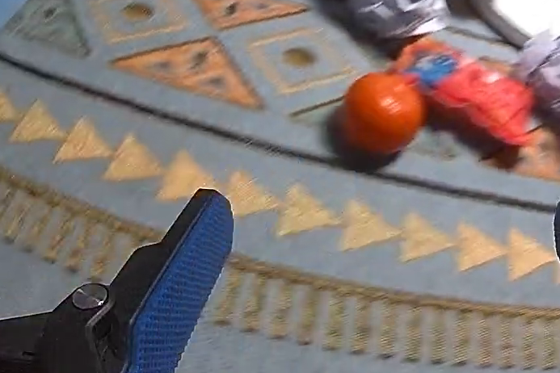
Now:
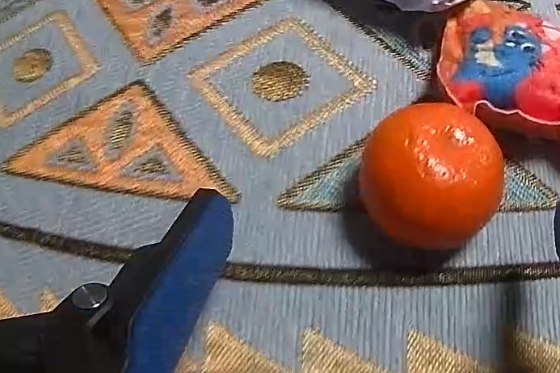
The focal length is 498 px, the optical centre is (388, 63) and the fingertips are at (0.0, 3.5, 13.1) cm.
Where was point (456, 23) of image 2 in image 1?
[411, 47]
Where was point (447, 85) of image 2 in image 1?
[399, 72]
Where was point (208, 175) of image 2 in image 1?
[250, 94]
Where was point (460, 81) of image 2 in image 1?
[406, 74]
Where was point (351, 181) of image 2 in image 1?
[334, 114]
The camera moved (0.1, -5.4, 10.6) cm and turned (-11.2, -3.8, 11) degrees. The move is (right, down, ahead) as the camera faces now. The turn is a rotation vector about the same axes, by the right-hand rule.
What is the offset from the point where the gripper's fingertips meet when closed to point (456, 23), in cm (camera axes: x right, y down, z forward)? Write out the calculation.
In image 1: (411, 47)
Lens distortion: small
Without the rotation = (411, 47) rotated by (11.2, 3.8, -11) degrees = (432, -60)
Disparity in y = -60 - 23 = -83 px
Pixels from centre = -60 - 63 = -123 px
Depth = (focal length · move down - pixels from centre · move ahead) / disparity = (498 · (-5.4) - (-123) · 10.6) / (-83) = (-2689.2 - (-1303.8)) / (-83) = -1385.4 / (-83) = 16.7 cm
Right of the camera = (x - centre x) · depth / focal length = (456 - 388) · 16.7 / 498 = 2.3 cm
Down from the camera = (y - centre y) · depth / focal length = (23 - 63) · 16.7 / 498 = -1.3 cm
From the fingertips = (right, down, depth) - fingertips = (2.3, -1.3, 16.7) - (0.0, 3.5, 13.1) = (2.3, -4.8, 3.6) cm
Is that point where the fingertips would close? no
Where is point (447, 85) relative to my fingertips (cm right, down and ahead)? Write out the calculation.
In image 1: (399, 72)
Lens distortion: small
Without the rotation = (399, 72) rotated by (11.2, 3.8, -11) degrees = (425, -31)
Disparity in y = -31 - 85 = -116 px
Pixels from centre = -31 - 63 = -94 px
Depth = (focal length · move down - pixels from centre · move ahead) / disparity = (498 · (-5.4) - (-94) · 10.6) / (-116) = (-2689.2 - (-996.4)) / (-116) = -1692.8 / (-116) = 14.6 cm
Right of the camera = (x - centre x) · depth / focal length = (447 - 388) · 14.6 / 498 = 1.7 cm
Down from the camera = (y - centre y) · depth / focal length = (85 - 63) · 14.6 / 498 = 0.6 cm
From the fingertips = (right, down, depth) - fingertips = (1.7, 0.6, 14.6) - (0.0, 3.5, 13.1) = (1.7, -2.9, 1.5) cm
Is that point where the fingertips would close? no
